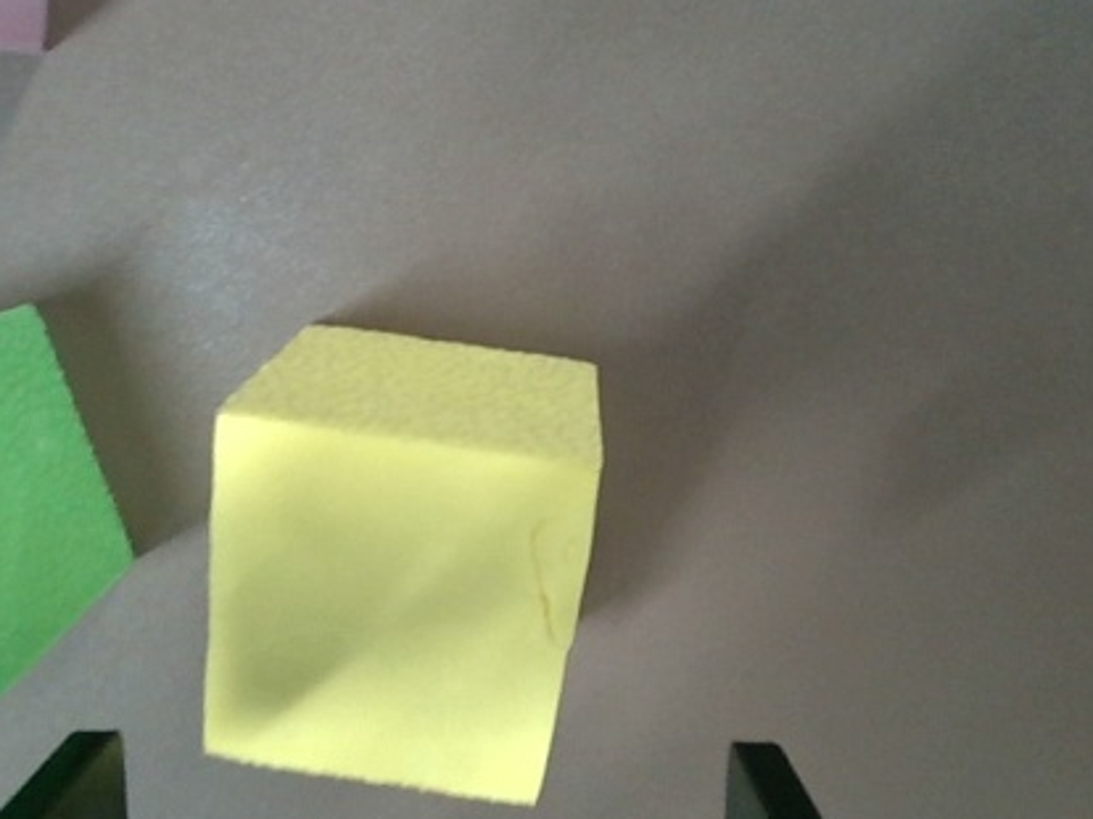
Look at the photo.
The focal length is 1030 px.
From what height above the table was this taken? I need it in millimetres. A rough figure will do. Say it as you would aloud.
Two hundred six millimetres
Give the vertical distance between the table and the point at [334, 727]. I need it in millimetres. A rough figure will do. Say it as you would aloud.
Fifty-eight millimetres
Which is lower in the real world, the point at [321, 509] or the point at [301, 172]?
The point at [301, 172]
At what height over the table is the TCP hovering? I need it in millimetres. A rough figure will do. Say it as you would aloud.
Sixty-seven millimetres
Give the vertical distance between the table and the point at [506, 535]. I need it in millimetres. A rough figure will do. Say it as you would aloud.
Fifty-nine millimetres
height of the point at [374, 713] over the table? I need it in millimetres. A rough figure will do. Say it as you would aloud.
Fifty-nine millimetres
